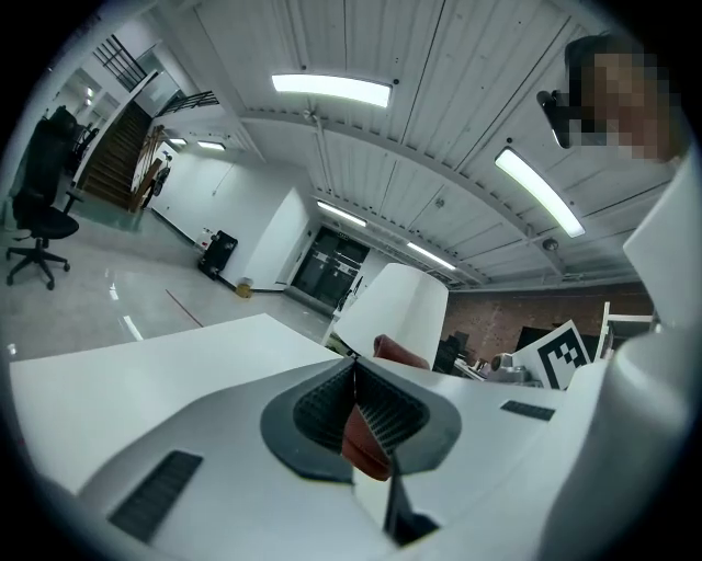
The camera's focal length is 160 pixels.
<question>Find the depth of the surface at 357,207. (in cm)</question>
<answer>I'd estimate 350.7 cm.</answer>
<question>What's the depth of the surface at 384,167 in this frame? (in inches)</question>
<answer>83.2 in or so.</answer>
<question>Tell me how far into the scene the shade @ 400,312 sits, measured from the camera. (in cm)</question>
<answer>I'd estimate 24.0 cm.</answer>
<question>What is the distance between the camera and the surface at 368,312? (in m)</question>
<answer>About 0.258 m from the camera.</answer>
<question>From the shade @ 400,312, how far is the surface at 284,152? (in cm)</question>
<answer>Roughly 370.3 cm in a straight line.</answer>
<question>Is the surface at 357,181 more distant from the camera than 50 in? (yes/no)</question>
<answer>Yes.</answer>
